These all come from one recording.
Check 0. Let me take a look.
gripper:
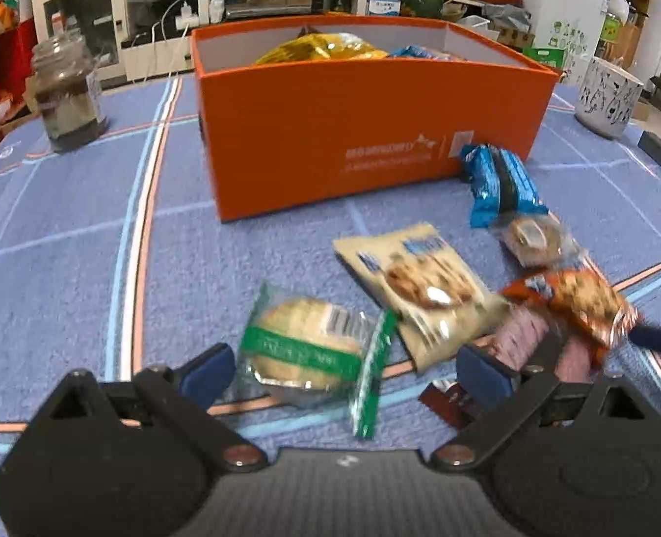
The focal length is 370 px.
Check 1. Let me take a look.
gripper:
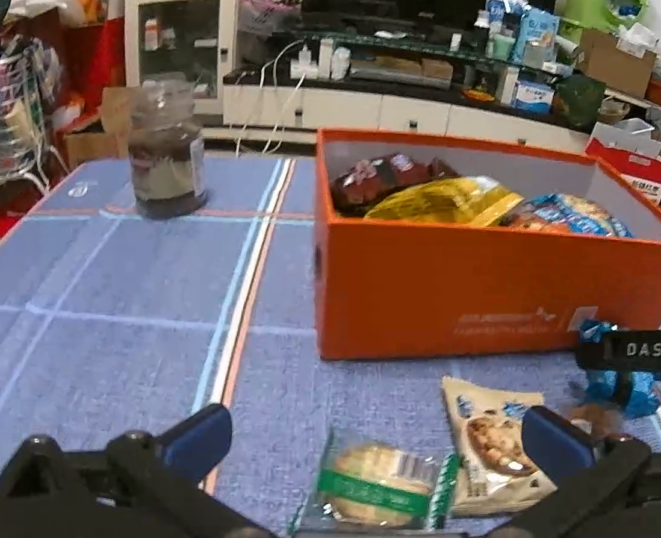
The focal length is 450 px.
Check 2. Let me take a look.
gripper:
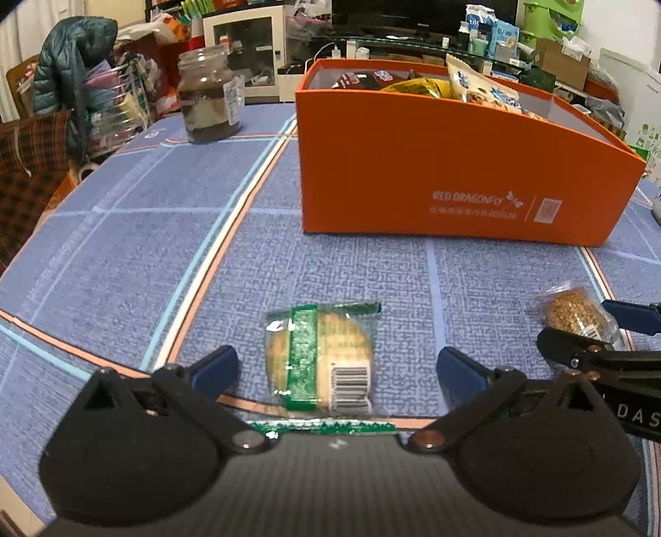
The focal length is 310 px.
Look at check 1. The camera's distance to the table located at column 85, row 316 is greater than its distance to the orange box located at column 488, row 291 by 5.1 cm.
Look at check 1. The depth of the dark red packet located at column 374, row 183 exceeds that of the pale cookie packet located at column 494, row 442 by 10.4 cm.
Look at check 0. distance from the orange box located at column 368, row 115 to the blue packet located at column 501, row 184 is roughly 11.0 cm
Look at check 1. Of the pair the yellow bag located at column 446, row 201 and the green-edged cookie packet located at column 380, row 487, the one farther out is the yellow bag.
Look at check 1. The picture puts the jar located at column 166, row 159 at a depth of 40.4 cm.
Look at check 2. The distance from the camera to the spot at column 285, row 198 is 25.4 cm.
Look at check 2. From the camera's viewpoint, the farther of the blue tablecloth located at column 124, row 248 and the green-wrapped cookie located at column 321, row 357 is the blue tablecloth.
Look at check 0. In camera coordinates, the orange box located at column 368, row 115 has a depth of 21.4 cm.
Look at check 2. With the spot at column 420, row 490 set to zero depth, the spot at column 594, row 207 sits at 14.3 cm.
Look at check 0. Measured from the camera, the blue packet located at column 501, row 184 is 24.1 cm away.
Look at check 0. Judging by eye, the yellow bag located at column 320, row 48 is 19.9 cm from the camera.
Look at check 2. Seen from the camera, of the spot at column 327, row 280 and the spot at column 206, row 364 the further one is the spot at column 327, row 280.
